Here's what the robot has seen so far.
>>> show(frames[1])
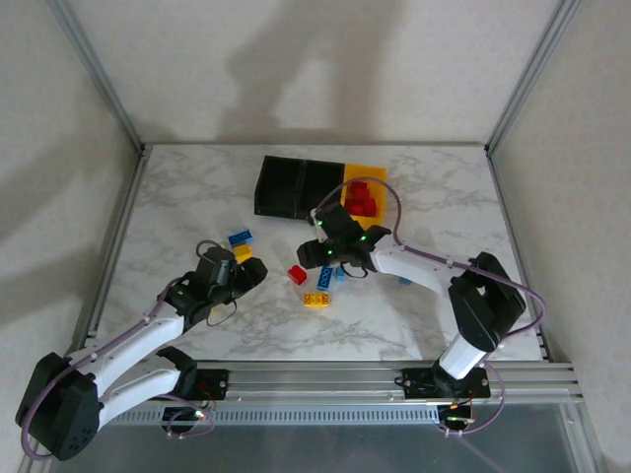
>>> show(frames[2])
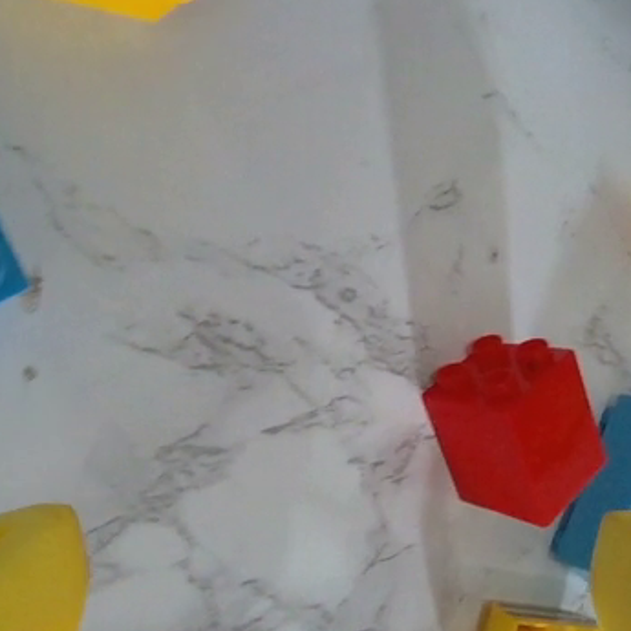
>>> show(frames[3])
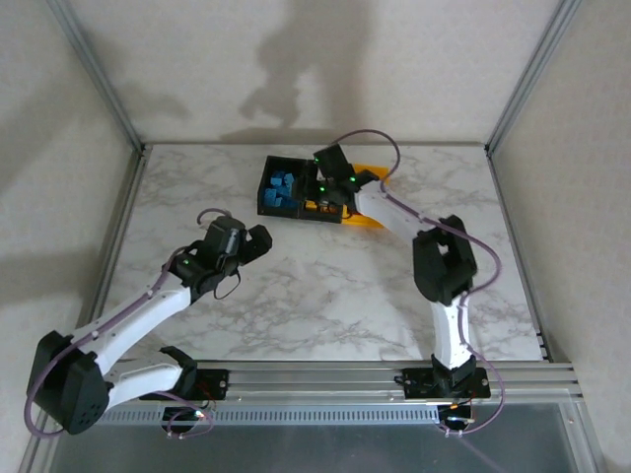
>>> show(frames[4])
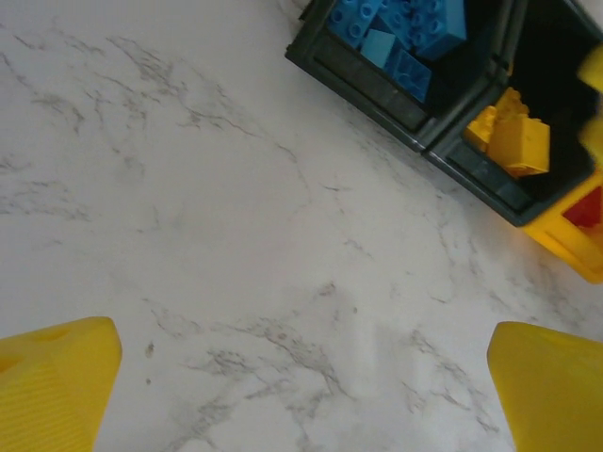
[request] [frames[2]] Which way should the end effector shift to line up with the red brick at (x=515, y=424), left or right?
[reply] Right for the red brick at (x=515, y=424).
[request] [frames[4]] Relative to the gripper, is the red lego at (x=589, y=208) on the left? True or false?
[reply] false
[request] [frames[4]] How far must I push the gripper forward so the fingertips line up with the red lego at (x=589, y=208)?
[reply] 24.9 centimeters or so.
